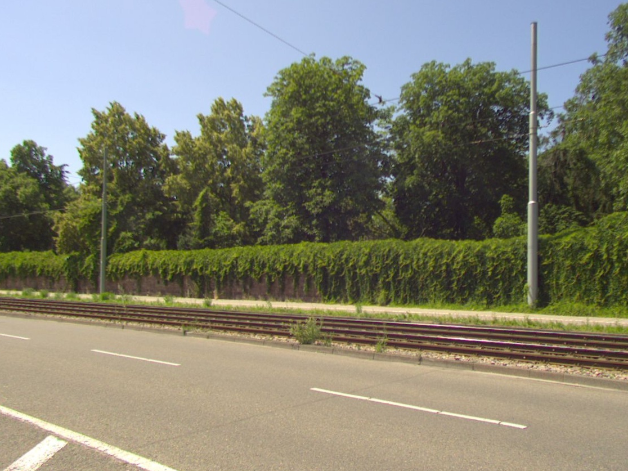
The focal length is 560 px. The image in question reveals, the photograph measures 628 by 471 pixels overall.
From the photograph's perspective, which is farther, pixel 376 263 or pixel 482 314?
pixel 376 263

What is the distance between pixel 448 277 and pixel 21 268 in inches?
1660

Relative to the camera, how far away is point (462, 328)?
54.2 ft

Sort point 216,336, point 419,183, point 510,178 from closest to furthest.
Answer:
1. point 216,336
2. point 419,183
3. point 510,178

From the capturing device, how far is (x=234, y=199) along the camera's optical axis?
44202 mm

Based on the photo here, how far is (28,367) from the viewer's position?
30.4 ft

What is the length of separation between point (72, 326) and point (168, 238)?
33374mm

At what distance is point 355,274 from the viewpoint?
86.3 ft

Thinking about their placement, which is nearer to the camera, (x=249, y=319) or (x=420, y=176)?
(x=249, y=319)

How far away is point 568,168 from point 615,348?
108ft

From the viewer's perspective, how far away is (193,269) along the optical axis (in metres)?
34.2

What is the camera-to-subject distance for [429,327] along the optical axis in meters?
16.6

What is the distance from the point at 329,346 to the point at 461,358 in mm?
2651

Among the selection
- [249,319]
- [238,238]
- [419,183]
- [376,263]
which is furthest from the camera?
[238,238]

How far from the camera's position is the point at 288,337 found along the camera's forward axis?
14058 millimetres

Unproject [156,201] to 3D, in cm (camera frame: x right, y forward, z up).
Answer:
(-1273, 4591, 262)

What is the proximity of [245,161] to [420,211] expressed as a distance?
17105mm

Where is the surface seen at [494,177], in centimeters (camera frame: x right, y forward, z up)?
(1131, 3502, 350)

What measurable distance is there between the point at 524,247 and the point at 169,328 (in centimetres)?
1313

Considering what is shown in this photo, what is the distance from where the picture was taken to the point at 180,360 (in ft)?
33.7

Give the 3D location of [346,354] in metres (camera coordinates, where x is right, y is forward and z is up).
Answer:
(0.63, 10.74, -2.23)

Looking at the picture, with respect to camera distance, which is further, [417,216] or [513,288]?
[417,216]

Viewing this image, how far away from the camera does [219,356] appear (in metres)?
10.8
